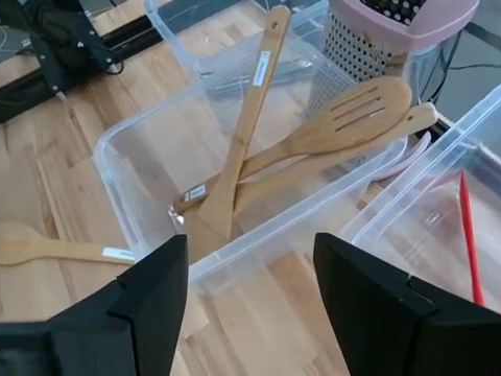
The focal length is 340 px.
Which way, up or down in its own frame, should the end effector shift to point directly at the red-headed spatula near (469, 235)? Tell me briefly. Move the gripper down.
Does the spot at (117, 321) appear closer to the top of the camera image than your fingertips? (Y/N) N.
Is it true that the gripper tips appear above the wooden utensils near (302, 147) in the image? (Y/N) N.
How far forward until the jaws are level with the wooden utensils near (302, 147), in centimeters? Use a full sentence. In the gripper's forward direction, the gap from the tips to the wooden utensils near (302, 147) measures 22.9 centimeters.
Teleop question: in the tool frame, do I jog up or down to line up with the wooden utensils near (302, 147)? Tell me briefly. Move the gripper down.
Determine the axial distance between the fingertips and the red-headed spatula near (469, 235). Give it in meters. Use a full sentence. The axial distance from the jaws to the red-headed spatula near (469, 235) is 0.225 meters.
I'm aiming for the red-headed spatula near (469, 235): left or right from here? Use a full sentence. Compared with the jaws, the red-headed spatula near (469, 235) is off to the right.
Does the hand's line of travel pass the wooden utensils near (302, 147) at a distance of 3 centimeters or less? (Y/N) N.
